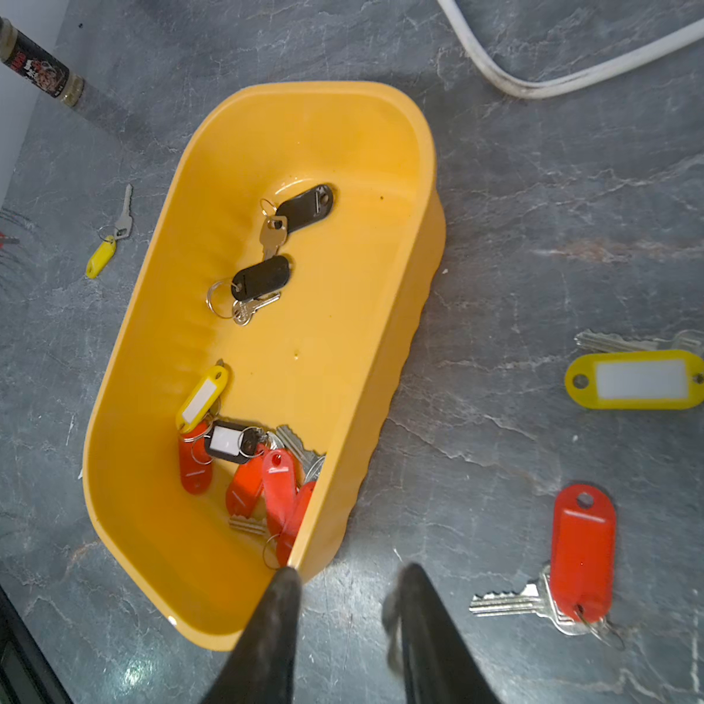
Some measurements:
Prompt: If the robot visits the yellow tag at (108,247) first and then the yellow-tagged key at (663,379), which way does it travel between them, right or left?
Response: Right.

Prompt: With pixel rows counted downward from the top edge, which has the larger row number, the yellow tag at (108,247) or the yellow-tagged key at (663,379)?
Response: The yellow-tagged key.

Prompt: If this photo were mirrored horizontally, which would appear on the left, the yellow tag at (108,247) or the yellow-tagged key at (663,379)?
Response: The yellow-tagged key.

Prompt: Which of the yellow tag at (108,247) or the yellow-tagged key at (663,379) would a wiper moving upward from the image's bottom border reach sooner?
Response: The yellow-tagged key.

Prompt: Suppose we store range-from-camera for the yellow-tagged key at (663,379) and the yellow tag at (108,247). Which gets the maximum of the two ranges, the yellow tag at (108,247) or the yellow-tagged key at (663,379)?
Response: The yellow tag.

